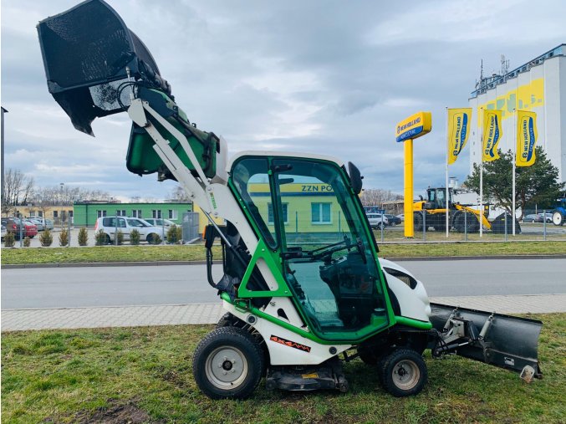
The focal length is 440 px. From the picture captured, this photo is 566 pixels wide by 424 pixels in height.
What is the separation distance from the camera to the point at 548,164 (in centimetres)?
3909

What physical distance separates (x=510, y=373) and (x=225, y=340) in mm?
2933

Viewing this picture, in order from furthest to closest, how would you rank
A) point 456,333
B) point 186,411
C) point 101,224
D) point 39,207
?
point 39,207, point 101,224, point 456,333, point 186,411

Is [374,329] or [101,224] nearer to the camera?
[374,329]

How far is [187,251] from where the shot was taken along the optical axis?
18.1 metres

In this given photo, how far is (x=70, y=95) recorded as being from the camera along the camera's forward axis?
3.91m

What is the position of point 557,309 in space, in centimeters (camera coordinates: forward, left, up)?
(726, -454, -160)

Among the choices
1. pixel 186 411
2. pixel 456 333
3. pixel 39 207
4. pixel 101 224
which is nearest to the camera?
pixel 186 411

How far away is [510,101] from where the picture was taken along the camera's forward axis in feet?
190

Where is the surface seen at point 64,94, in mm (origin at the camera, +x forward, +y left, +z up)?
(3871, 1924, 1039)

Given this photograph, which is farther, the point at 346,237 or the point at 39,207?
the point at 39,207

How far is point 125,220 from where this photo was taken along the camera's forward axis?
78.7 feet

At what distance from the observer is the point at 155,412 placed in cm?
351

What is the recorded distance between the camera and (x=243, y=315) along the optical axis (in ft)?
12.3

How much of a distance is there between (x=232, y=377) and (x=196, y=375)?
307 mm

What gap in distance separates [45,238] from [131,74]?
779 inches

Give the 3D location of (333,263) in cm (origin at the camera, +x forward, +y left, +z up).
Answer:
(386, -44, -45)

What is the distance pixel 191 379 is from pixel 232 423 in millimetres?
999

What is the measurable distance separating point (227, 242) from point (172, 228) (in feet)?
63.5

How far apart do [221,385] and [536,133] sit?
27722 millimetres

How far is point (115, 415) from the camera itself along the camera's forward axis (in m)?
3.50

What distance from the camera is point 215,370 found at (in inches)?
146
